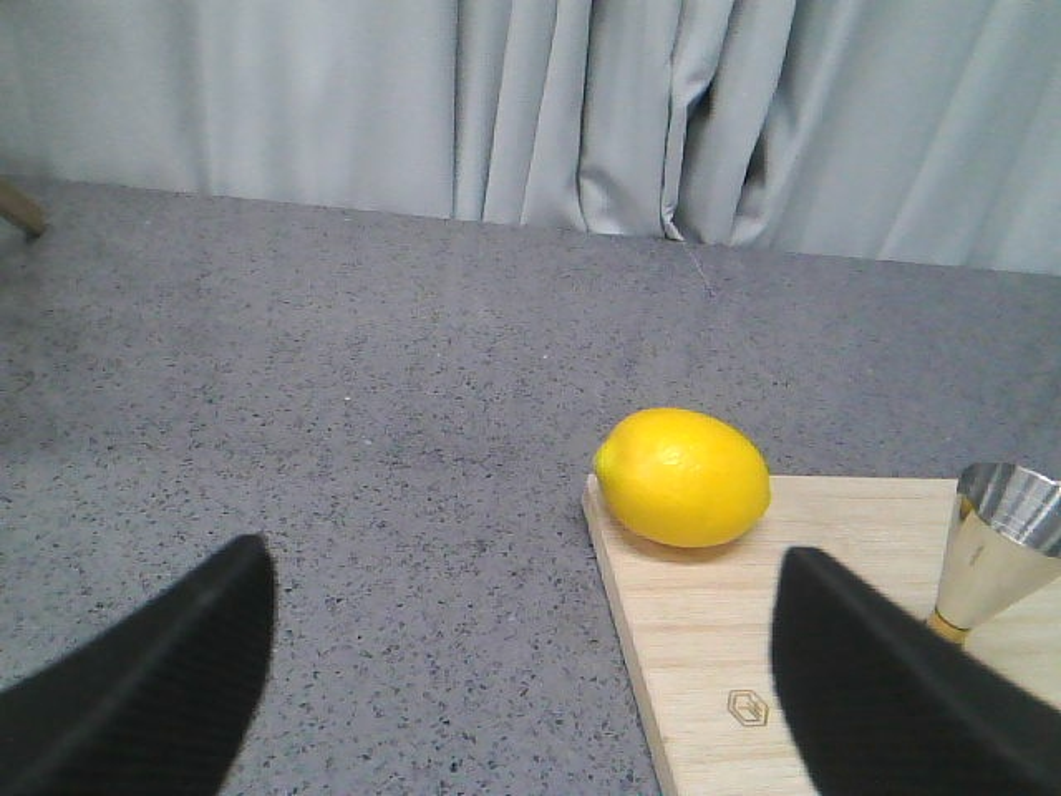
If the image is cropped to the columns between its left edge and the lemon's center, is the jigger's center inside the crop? no
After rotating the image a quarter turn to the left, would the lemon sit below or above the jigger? below
